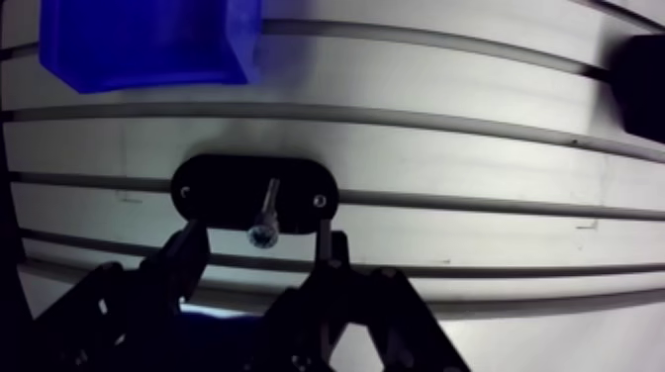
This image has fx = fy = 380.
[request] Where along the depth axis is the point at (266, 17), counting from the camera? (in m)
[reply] 0.199 metres
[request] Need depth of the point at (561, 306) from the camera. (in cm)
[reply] 25.3 centimetres
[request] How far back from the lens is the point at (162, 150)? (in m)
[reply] 0.225 metres
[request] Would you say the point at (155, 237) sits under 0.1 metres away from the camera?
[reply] nope
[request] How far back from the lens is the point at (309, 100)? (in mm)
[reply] 214 millimetres
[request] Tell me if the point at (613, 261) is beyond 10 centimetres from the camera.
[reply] yep
